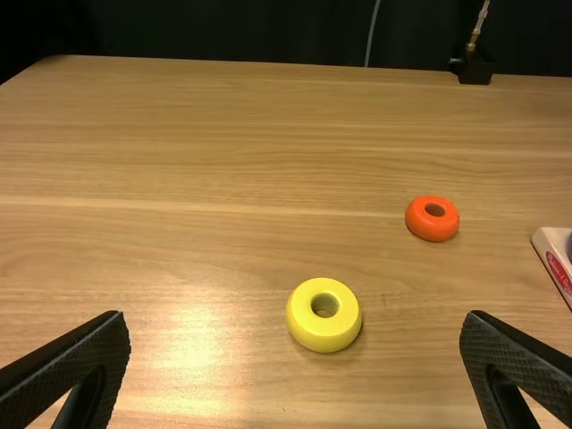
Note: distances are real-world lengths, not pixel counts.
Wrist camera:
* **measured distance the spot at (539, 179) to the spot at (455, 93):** 0.205 metres
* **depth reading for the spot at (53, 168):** 0.349 metres
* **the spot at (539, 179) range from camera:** 0.360 metres
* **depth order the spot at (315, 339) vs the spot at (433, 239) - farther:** the spot at (433, 239)
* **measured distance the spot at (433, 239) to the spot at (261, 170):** 0.175 metres
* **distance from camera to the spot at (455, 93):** 0.508 metres
